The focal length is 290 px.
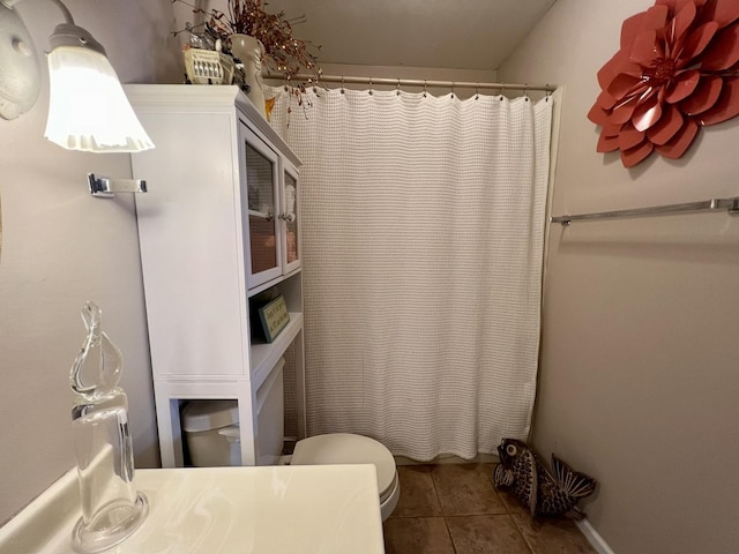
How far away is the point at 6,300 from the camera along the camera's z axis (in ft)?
1.40

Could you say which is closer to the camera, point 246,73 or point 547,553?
point 246,73

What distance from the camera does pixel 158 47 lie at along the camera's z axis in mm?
770

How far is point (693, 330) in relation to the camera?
833 mm

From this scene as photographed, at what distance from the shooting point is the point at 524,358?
1.52 metres

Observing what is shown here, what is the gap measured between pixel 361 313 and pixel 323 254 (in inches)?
13.6

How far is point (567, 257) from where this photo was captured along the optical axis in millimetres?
1326

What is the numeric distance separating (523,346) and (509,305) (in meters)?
0.24

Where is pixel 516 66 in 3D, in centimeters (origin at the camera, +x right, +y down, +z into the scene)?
(87, -125, 172)

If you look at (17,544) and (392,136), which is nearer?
(17,544)

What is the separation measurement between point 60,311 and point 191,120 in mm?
444

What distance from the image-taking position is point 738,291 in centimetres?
73

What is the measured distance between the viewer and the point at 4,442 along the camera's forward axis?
0.43 m

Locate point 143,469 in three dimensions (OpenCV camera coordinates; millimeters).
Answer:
(-515, 439, 663)

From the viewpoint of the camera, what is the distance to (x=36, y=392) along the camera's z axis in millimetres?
473

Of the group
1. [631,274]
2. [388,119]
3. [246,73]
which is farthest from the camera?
[388,119]

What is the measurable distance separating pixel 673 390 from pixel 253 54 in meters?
1.58

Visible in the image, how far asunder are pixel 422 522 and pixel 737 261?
4.73ft

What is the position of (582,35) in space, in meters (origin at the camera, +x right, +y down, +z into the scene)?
(0.90, -1.02, 1.22)

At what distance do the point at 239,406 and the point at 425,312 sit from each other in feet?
3.17

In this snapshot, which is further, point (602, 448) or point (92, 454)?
point (602, 448)

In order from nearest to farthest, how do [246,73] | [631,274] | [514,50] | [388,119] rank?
[246,73] → [631,274] → [388,119] → [514,50]

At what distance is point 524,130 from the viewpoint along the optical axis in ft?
4.57
